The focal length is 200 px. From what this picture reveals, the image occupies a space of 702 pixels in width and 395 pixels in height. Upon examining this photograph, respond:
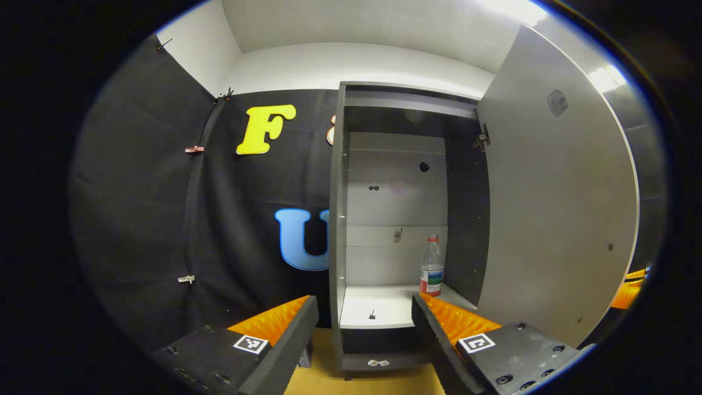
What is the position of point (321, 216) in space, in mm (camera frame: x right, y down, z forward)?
(-124, 91, 822)

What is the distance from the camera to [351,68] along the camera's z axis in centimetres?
100.1

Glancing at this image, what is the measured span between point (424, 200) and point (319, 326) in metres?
0.805

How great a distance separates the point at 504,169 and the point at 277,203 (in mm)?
816

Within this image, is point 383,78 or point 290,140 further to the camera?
point 383,78

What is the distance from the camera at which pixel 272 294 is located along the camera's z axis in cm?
77.0

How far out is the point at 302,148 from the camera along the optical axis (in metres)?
0.865

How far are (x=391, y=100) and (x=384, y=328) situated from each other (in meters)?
0.612

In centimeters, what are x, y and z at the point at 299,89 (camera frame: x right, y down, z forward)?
(-28.9, -67.0, 92.0)

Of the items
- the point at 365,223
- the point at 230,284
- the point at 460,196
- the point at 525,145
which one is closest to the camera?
the point at 525,145

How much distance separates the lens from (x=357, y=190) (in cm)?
67.7

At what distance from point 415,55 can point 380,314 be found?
167.0cm

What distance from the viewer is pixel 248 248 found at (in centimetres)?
78.3

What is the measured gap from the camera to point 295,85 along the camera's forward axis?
957mm

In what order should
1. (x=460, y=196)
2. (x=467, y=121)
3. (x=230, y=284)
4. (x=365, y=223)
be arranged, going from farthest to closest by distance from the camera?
(x=230, y=284) → (x=365, y=223) → (x=460, y=196) → (x=467, y=121)

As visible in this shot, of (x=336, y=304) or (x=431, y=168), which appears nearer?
(x=336, y=304)

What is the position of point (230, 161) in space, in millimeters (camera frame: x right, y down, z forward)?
(-581, -196, 821)

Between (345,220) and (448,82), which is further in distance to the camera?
(448,82)

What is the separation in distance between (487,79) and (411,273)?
5.463 feet

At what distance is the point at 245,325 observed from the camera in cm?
8.4

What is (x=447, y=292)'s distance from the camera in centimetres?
51.8

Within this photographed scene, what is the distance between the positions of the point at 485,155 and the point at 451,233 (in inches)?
12.93

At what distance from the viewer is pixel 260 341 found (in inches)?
2.62
